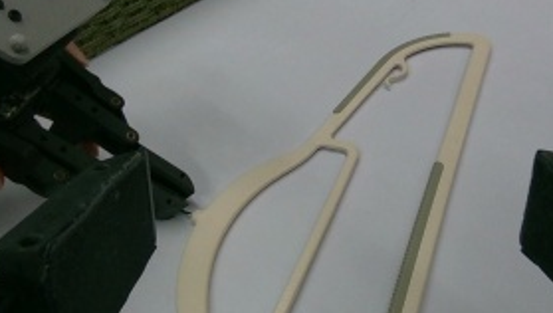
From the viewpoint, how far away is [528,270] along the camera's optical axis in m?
0.189

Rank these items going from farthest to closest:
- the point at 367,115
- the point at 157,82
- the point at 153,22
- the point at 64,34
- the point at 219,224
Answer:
the point at 153,22 > the point at 157,82 > the point at 367,115 > the point at 219,224 > the point at 64,34

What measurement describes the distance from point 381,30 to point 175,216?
22.2 centimetres

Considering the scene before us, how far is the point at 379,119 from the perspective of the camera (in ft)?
0.901

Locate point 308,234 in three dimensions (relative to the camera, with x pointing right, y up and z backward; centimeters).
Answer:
(1.7, -4.1, -22.6)

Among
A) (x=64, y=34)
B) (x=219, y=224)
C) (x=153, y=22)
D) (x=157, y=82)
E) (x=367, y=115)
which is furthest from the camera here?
(x=153, y=22)

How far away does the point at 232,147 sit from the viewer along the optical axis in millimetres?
284

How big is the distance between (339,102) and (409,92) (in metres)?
0.048

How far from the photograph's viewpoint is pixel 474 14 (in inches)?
13.25

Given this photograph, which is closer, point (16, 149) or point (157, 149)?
point (16, 149)

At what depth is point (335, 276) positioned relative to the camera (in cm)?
20.7

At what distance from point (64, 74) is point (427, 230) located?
0.675 ft

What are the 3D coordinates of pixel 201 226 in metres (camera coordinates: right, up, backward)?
(-0.041, -0.039, -0.242)

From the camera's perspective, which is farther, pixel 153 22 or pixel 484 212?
pixel 153 22

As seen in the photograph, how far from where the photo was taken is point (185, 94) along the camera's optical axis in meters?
0.339

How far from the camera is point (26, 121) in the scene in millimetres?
212

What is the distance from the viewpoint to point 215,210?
0.248 m

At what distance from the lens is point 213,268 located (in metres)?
0.224

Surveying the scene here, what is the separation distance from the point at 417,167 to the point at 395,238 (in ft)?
0.162

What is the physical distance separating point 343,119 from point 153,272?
0.145m

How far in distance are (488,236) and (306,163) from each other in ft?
0.354

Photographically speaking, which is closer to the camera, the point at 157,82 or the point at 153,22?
the point at 157,82

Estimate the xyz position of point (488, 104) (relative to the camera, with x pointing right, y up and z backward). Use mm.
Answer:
(135, 33, -265)
